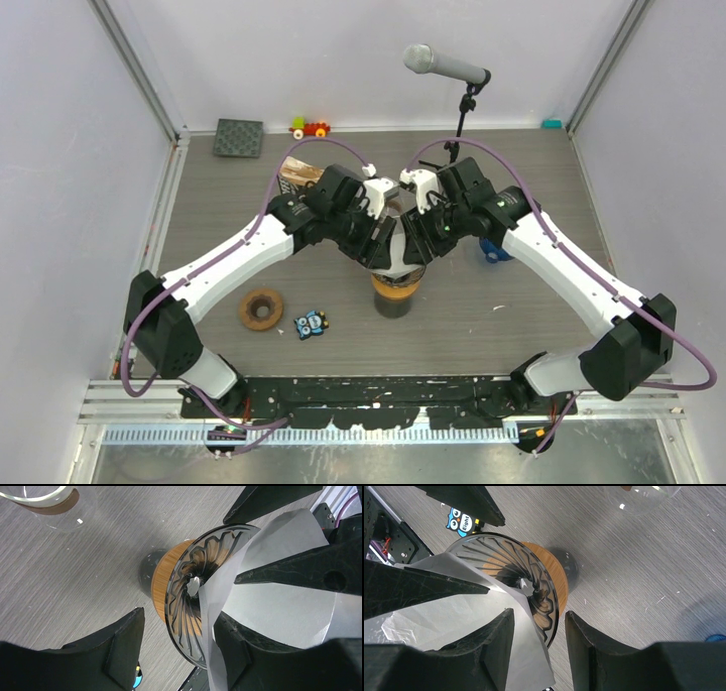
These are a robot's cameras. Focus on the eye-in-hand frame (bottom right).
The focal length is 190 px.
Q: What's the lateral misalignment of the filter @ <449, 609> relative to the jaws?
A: Something like 6.8 centimeters to the left.
